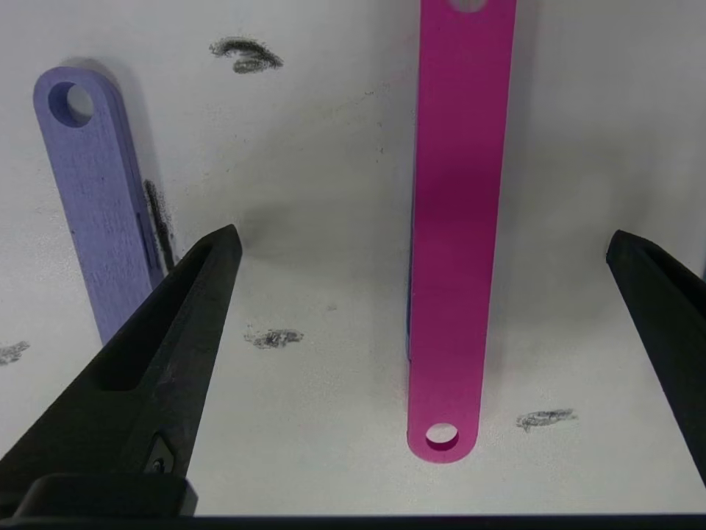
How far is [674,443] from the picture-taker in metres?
0.142

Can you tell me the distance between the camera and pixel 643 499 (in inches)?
5.89

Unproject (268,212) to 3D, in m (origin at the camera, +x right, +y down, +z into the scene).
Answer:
(-0.022, -0.014, 0.129)

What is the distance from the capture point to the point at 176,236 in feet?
0.436

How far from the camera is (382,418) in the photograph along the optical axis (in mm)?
147

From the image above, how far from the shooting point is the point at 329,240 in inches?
5.11

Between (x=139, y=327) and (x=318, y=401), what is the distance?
0.072 m

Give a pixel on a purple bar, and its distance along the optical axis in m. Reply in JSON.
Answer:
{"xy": [101, 206], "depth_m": 0.124}

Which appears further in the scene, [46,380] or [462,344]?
[46,380]

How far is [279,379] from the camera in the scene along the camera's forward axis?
0.145 metres

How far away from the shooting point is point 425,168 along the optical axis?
0.109 meters

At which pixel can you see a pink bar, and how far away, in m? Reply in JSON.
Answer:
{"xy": [457, 220], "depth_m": 0.112}

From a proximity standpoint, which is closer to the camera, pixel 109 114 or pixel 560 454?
pixel 109 114

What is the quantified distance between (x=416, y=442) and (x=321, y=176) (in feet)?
0.258

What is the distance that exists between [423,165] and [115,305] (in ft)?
0.297

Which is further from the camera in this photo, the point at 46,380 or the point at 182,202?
the point at 46,380

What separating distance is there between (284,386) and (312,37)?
3.84 inches

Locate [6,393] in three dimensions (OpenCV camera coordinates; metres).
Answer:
(-0.107, 0.040, 0.154)

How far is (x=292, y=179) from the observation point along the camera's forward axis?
12.5 cm
